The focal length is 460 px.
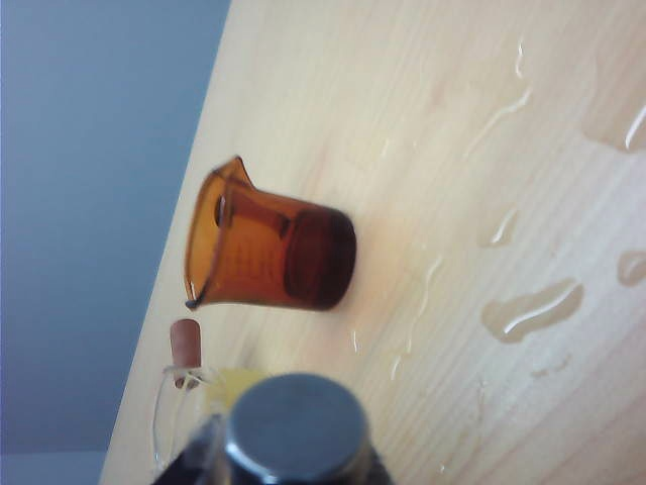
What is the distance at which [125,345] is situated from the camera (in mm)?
2031

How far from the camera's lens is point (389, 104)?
19.9 centimetres

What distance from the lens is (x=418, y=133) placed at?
177mm

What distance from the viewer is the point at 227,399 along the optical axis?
23.6cm

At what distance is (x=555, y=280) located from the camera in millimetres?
116

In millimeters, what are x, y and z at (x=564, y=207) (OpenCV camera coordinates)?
(60, -9, 118)

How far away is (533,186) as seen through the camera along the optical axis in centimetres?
12.7

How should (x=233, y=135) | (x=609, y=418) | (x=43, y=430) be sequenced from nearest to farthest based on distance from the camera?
(x=609, y=418) → (x=233, y=135) → (x=43, y=430)

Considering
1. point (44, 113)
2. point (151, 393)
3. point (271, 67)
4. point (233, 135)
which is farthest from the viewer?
point (44, 113)

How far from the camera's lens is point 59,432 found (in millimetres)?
2171

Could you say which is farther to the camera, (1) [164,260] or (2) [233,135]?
(1) [164,260]

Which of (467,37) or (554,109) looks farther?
(467,37)

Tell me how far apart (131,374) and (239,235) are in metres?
0.66

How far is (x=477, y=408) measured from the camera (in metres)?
0.13

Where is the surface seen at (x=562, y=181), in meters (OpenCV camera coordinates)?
(0.060, -0.015, 0.119)

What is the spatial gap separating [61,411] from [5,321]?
0.59 m

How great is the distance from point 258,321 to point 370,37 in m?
0.18

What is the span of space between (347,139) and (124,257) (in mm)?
1729

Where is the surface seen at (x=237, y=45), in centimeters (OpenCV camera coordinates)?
(-9.3, -20.0, 47.3)

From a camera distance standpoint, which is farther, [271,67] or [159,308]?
[159,308]

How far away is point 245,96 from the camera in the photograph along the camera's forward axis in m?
0.41

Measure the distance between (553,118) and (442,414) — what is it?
0.302ft

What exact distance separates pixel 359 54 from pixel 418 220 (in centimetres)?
10.9
